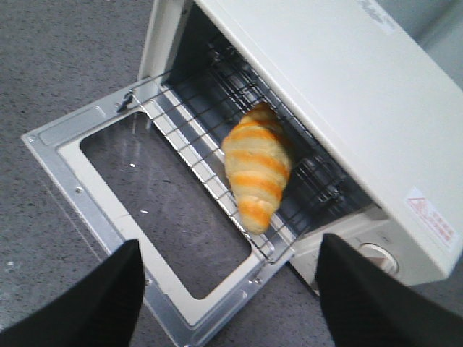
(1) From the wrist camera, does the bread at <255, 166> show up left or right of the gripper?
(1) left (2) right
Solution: 2
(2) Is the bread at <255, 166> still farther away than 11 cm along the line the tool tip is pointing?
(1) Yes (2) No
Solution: 1
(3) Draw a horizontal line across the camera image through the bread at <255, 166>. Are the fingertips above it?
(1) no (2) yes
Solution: 1
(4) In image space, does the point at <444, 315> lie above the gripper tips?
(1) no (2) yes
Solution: 1
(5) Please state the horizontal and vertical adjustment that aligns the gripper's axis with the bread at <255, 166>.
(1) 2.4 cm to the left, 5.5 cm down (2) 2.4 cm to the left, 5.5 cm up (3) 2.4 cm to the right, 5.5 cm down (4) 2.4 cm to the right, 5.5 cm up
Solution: 3
